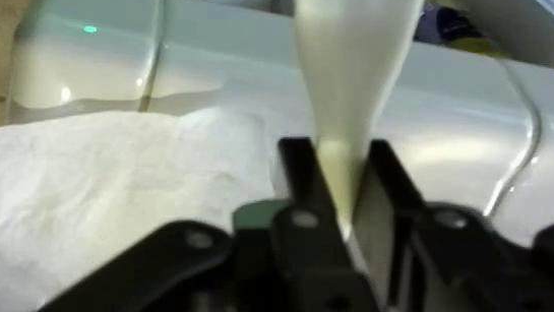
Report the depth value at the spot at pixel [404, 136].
30.3 centimeters
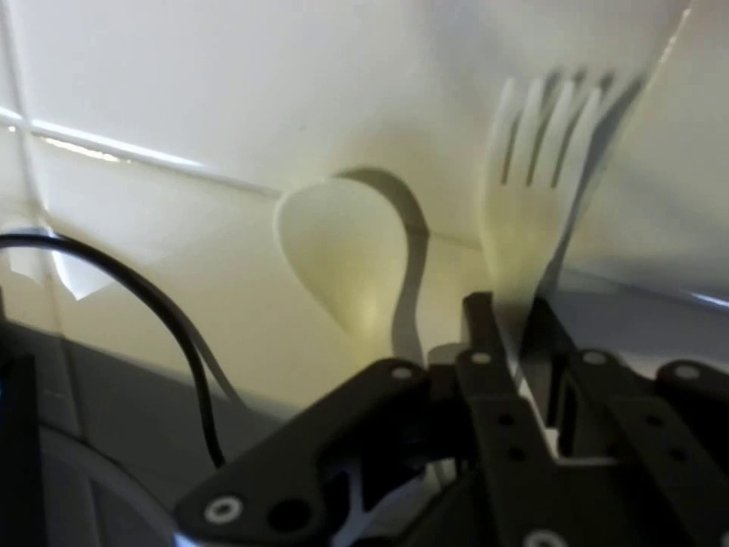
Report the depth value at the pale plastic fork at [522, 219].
14.8 centimeters
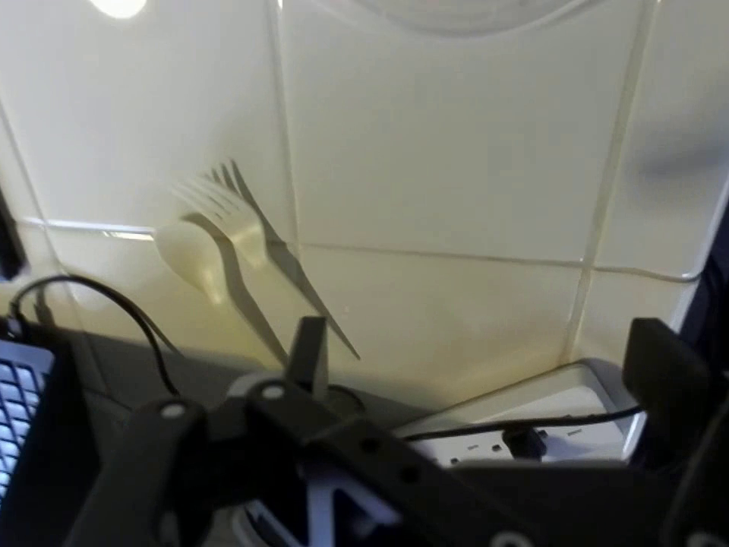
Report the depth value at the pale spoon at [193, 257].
31.6 centimeters
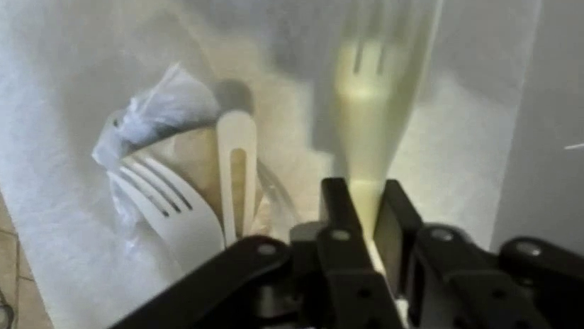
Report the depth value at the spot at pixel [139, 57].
16.5 centimeters
